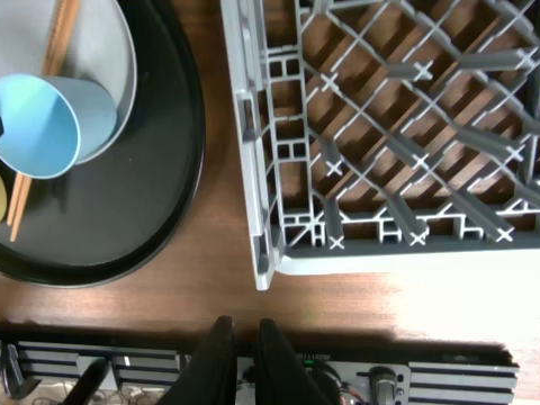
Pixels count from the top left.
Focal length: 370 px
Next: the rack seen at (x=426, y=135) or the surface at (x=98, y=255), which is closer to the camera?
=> rack seen at (x=426, y=135)
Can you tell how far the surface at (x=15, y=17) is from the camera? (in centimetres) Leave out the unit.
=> 30.7
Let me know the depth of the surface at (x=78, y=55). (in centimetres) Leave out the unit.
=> 31.3
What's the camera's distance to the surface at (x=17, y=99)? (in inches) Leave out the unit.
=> 10.4
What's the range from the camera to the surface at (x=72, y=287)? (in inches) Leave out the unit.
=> 15.0
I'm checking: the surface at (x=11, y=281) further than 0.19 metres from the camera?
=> yep
